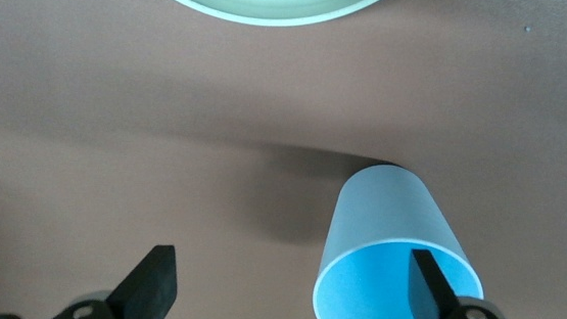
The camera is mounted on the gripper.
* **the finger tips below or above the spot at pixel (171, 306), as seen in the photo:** Above.
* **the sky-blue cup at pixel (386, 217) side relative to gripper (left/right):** Right.
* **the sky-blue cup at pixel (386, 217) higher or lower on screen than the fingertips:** Higher.
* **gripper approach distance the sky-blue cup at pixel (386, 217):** 2 cm.
